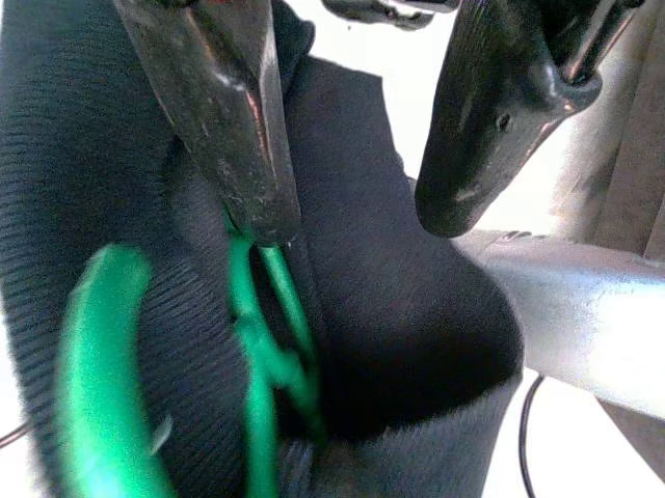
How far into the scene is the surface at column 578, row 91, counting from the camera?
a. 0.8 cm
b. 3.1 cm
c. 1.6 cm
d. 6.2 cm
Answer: d. 6.2 cm
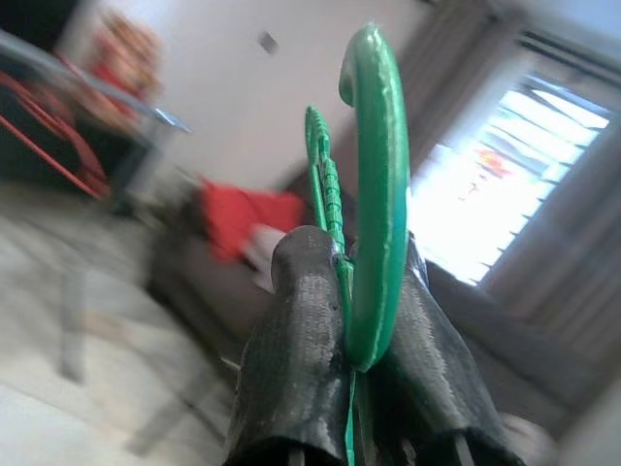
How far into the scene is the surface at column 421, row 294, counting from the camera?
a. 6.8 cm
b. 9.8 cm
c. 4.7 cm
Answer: a. 6.8 cm
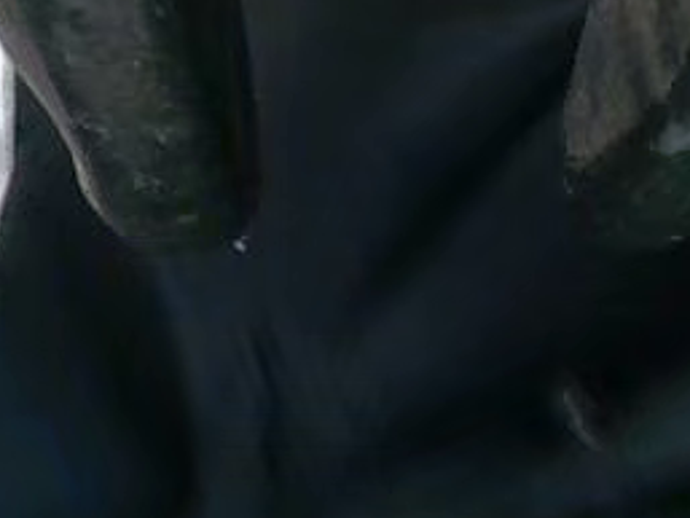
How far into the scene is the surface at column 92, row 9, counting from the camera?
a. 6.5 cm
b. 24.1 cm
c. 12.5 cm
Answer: a. 6.5 cm
